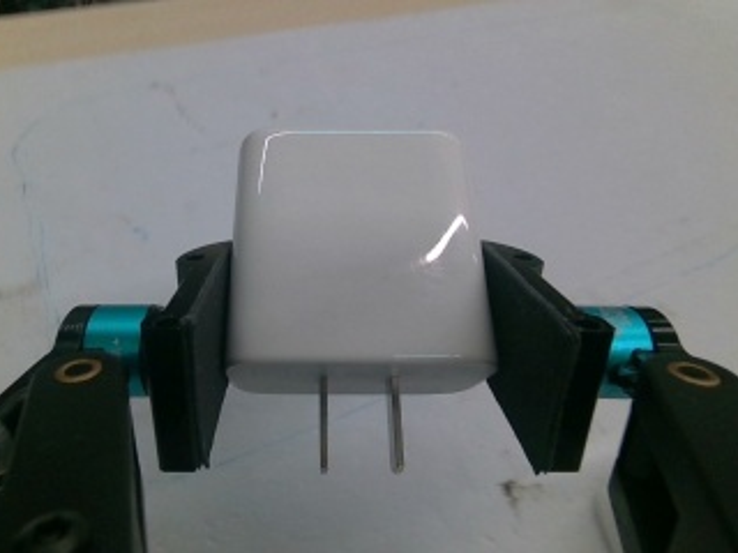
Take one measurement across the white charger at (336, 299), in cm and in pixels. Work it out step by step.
Actual span ≈ 4.8 cm
Opposite edges: (231, 299), (487, 299)
Span in the image = 487 − 231 = 256 px
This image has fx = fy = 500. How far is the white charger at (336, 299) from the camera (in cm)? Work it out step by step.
Depth = focal length × actual span ÷ span in the image = 500 × 4.8 ÷ 256 = 9.4 cm
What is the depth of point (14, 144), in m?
0.208
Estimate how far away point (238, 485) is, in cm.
14.3
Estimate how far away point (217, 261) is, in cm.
9.6
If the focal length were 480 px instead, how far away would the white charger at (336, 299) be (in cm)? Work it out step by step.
Depth = focal length × actual span ÷ span in the image = 480 × 4.8 ÷ 256 = 9.0 cm
